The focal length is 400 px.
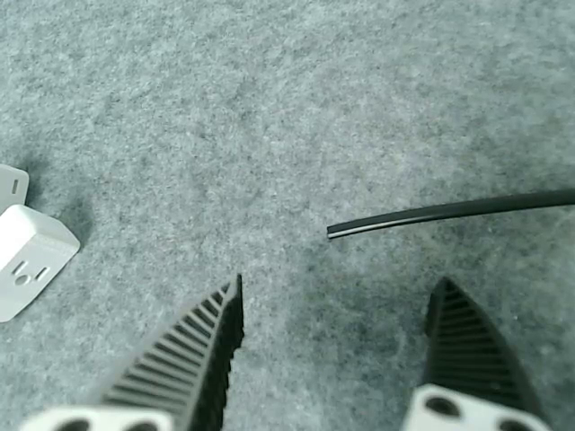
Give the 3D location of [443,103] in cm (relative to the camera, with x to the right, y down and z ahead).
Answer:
(6.6, -4.7, 17.1)

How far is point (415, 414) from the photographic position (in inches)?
2.73

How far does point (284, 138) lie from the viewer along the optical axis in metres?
0.184

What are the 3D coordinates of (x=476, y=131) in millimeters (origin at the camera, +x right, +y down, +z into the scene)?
(77, -34, 164)

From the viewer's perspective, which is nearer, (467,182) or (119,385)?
(119,385)

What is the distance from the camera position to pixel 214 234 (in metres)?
0.180

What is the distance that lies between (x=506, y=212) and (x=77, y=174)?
7.81 inches

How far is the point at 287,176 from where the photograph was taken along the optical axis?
0.587ft

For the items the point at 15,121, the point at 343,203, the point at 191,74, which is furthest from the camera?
the point at 15,121

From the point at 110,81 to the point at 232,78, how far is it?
0.238 feet

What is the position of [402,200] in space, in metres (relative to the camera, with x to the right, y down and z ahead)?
(0.047, -0.006, 0.163)

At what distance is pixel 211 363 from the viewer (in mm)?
88

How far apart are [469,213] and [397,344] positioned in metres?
0.057

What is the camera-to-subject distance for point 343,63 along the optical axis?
189mm

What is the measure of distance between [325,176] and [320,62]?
0.192ft

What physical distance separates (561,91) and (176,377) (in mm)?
172

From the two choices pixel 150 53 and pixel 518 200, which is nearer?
pixel 518 200

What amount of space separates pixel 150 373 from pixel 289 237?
9.4 centimetres

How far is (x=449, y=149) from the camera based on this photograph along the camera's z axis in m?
0.165

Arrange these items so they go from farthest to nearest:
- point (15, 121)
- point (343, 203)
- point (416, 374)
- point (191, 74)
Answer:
point (15, 121)
point (191, 74)
point (343, 203)
point (416, 374)

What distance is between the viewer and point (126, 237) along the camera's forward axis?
0.626 feet

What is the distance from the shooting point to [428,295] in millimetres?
149

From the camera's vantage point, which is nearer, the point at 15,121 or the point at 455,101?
the point at 455,101
